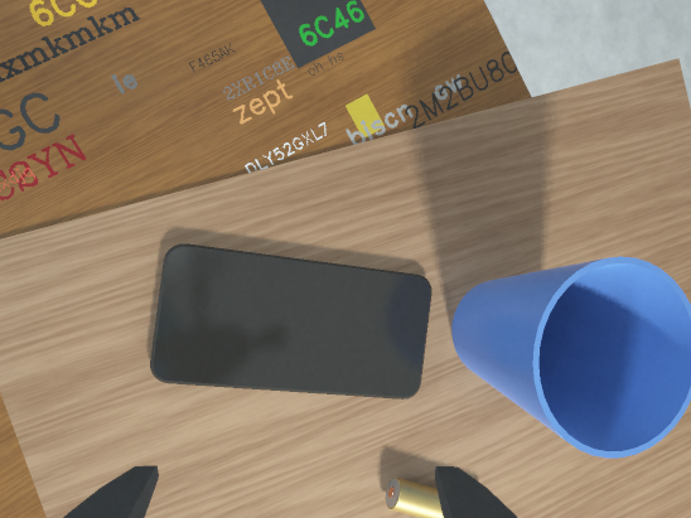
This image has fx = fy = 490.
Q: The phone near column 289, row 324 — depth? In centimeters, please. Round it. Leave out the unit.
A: 28
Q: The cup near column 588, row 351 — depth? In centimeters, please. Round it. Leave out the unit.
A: 29
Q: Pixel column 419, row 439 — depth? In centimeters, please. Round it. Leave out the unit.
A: 31
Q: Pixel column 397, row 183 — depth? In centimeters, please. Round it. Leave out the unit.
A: 31
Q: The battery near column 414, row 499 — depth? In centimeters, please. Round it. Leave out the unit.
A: 29
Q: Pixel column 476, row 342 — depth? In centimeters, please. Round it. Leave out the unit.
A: 28
